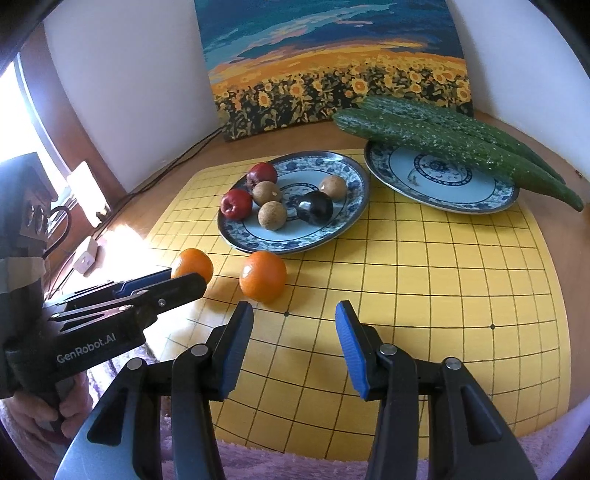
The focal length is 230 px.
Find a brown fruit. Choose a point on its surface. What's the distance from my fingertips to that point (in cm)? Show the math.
Where the fingertips would meet: pixel (297, 310), depth ~ 12.9 cm
Brown fruit: pixel (265, 192), depth ~ 20.2 cm
Ahead = object depth - fingertip depth = 20.2 - 12.9 = 7.3 cm
Right of the fingertips ~ -2.9 cm
Down from the fingertips ~ -8.7 cm
Straight-line distance = sqrt(ahead**2 + right**2 + down**2) = sqrt(7.3**2 + (-2.9)**2 + (-8.7)**2) = 11.7 cm
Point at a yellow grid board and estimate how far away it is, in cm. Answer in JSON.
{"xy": [472, 290], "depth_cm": 11.8}
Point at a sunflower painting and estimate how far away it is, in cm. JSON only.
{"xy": [285, 62], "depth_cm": 30.2}
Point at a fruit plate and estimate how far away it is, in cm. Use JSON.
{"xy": [302, 170], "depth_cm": 24.6}
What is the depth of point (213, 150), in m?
0.410
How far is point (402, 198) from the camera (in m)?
0.188
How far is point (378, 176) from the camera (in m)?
0.183
